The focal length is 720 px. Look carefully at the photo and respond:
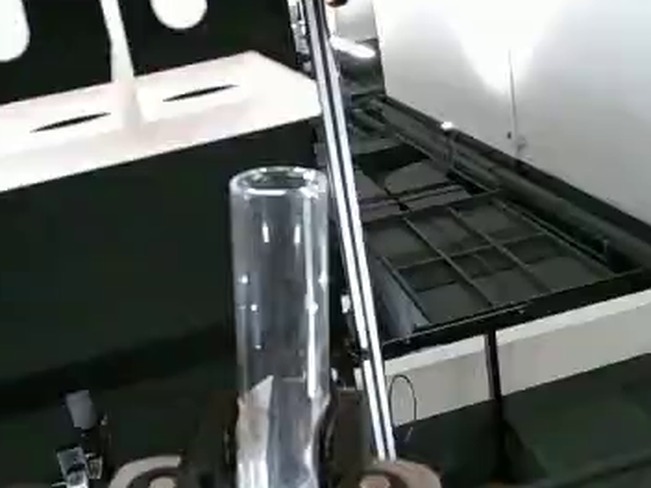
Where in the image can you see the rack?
(12, 139)

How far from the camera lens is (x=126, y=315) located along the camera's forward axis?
1.409m

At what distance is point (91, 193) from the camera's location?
1307 millimetres

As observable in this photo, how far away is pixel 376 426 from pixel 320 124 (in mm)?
667

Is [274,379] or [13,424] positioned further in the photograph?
[13,424]

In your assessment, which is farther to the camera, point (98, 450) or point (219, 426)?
point (98, 450)

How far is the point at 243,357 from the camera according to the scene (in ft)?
0.461

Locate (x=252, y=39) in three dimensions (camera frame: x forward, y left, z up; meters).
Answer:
(1.276, 0.132, 0.370)

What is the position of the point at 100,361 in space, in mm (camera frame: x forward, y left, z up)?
(1428, 441, -229)

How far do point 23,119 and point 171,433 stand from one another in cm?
141.8

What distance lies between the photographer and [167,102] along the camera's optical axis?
148 millimetres

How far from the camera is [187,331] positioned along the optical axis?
1448 millimetres

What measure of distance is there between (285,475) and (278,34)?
1.220 metres

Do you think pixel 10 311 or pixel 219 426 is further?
pixel 10 311

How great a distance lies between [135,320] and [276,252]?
134.2 cm

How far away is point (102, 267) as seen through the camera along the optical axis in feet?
4.472

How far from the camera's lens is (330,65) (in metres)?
1.285

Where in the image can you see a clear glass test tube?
[280,296]

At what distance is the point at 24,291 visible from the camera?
1343 millimetres
